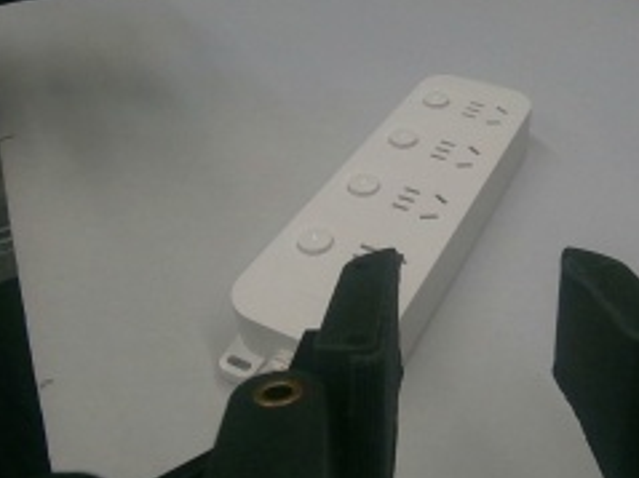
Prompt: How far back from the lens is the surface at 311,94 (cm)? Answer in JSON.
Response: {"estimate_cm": 40.3}

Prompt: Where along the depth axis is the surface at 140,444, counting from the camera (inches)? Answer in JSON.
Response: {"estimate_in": 8.9}

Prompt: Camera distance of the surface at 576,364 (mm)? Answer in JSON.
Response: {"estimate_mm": 86}

